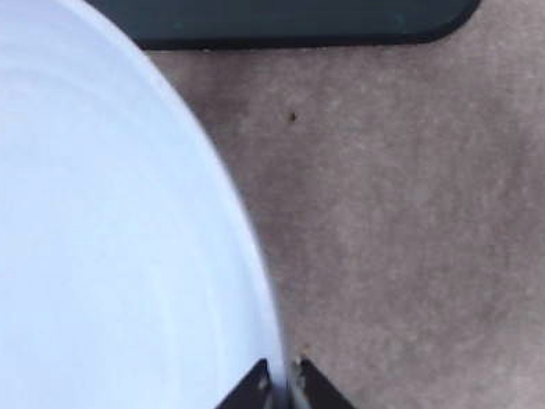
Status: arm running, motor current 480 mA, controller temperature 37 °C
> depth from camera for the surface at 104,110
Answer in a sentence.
From where the picture was taken, the surface at 104,110 is about 159 millimetres away.
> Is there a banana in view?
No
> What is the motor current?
480 mA
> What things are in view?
A large white plate, part of a dark object with a rounded corner, and dark gripper tips over a brownish surface.
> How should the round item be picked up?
Grip it gently by the rim
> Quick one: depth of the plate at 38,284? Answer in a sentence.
The z-distance from the camera to the plate at 38,284 is 179 millimetres.
